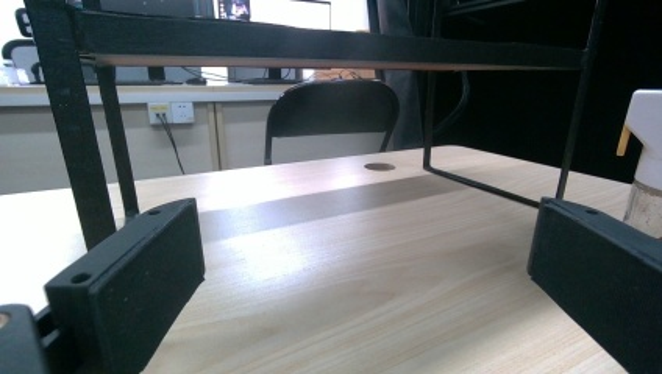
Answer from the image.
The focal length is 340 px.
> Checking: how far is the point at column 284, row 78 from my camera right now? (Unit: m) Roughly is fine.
1.91 metres
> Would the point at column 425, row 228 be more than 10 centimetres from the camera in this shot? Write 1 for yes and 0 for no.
1
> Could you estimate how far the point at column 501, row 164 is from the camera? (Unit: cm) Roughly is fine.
61 centimetres
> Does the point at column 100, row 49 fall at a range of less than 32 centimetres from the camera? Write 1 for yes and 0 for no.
1
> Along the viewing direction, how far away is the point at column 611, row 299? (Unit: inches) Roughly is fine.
3 inches
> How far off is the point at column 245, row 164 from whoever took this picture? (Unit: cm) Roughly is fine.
161 centimetres
